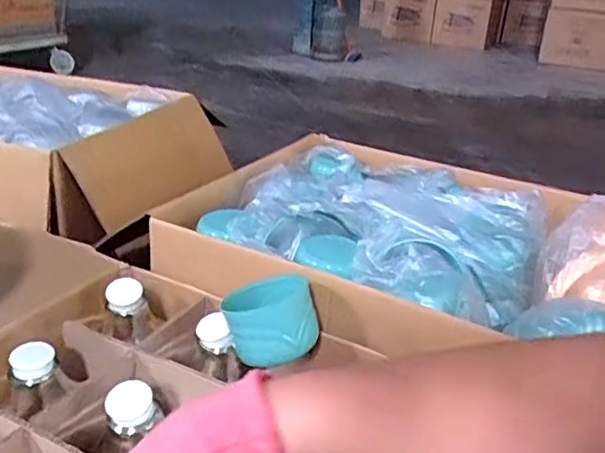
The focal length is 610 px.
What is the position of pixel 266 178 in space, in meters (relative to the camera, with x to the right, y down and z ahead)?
(-0.057, -0.077, 0.969)

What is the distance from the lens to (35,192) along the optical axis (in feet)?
3.72

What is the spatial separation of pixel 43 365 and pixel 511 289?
605 mm

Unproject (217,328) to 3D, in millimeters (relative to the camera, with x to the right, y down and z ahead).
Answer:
(-99, 119, 717)

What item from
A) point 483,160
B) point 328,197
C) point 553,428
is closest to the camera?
point 553,428

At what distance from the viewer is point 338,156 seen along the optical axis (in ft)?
3.76

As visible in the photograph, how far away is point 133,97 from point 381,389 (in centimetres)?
130.9

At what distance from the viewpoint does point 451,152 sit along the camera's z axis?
264.5 centimetres

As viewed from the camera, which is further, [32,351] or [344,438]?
[32,351]

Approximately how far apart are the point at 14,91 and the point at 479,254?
1.09m

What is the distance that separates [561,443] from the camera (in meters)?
0.26

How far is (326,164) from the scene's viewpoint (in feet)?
3.76

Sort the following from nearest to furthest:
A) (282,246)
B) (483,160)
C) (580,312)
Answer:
(580,312) < (282,246) < (483,160)

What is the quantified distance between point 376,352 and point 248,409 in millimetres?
461

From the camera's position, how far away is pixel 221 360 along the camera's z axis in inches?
28.71

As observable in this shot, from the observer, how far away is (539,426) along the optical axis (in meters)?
0.26

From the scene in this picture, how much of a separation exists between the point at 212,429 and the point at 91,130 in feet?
3.76

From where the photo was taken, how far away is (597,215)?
756 mm

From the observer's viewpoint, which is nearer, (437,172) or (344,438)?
(344,438)

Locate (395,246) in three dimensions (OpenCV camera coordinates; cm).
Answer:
(12.6, 2.7, 81.7)

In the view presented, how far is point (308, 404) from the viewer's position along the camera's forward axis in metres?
0.27

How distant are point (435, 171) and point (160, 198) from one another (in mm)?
763

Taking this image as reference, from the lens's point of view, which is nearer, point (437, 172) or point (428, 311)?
point (428, 311)
